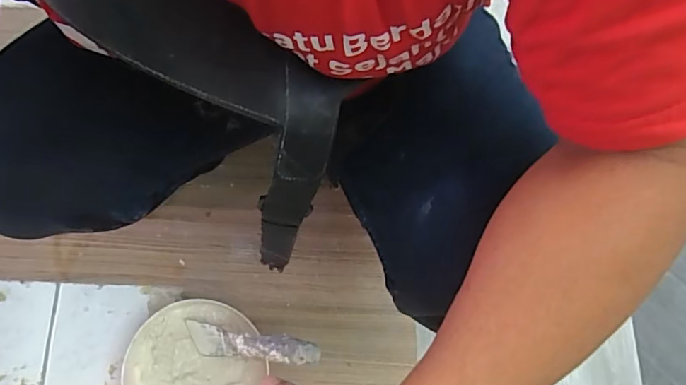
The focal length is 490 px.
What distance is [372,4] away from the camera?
24.9cm

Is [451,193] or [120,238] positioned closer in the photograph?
[451,193]

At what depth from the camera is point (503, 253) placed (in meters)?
0.280

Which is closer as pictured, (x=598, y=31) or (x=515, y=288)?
(x=598, y=31)

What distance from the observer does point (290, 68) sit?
1.071ft

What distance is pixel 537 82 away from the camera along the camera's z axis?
0.885 ft

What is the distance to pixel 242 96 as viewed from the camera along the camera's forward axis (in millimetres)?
302

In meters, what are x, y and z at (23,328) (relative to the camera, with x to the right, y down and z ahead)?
(-0.446, 0.190, 0.639)

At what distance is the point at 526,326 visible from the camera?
266mm

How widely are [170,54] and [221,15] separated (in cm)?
3.8

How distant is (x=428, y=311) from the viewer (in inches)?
15.04

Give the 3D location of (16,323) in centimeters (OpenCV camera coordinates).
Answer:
(-45.7, 18.4, 64.0)

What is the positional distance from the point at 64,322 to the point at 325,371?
371 mm

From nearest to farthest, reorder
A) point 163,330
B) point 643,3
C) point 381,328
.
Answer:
point 643,3 → point 163,330 → point 381,328

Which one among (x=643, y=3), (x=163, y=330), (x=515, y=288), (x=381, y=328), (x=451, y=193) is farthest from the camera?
(x=381, y=328)

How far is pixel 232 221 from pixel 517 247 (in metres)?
0.508

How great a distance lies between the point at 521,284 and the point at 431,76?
7.79 inches

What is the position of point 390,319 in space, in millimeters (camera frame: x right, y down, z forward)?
(65, 180, 691)

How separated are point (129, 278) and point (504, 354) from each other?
0.566 meters

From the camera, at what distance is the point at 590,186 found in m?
0.267

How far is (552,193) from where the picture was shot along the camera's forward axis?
11.01 inches

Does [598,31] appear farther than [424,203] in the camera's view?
No

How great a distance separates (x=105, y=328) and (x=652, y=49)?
2.225ft
